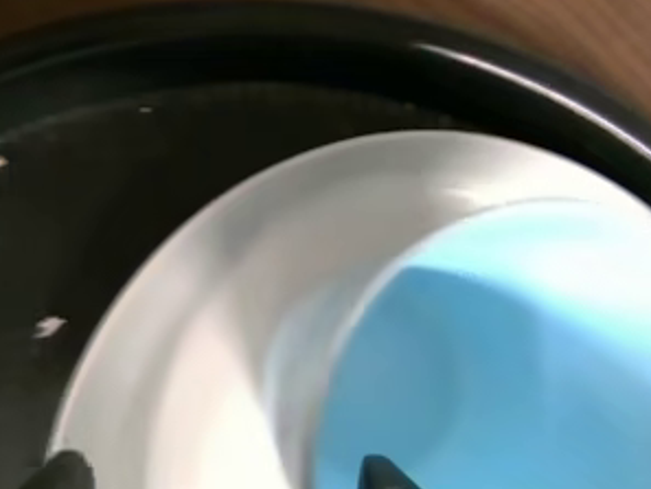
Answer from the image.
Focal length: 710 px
The camera is separated from the pale plate @ <204, 382> by 7 inches.
The distance from the camera to the surface at <395, 33> is 7 inches.
In this image, the depth of the surface at <610, 165> is roughly 8 inches.
The estimated distance from the pale plate @ <204, 382> to the surface at <518, 187> is 4 inches.
The camera is separated from the surface at <198, 253> by 7 inches.
The depth of the surface at <518, 187> is 7 inches.
